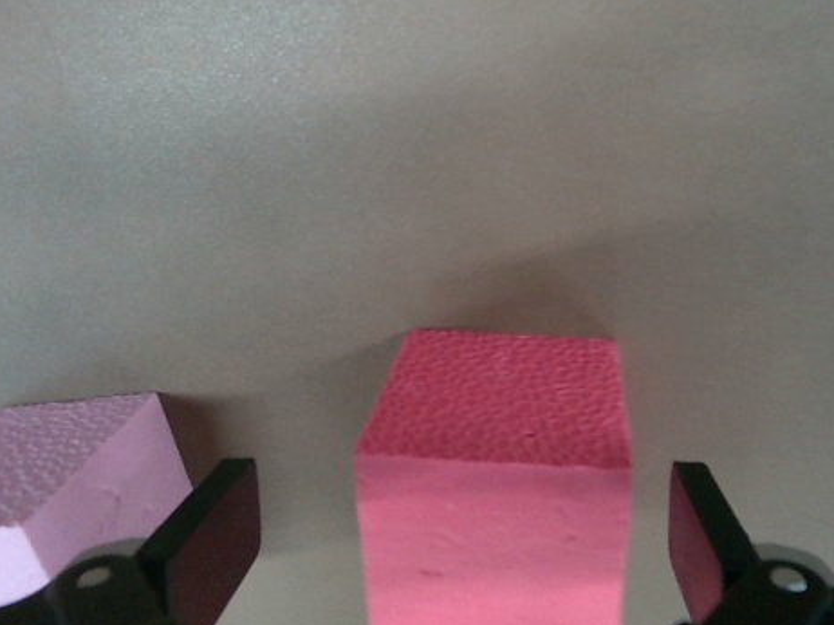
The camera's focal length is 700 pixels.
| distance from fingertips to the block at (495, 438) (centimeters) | 2.1 |
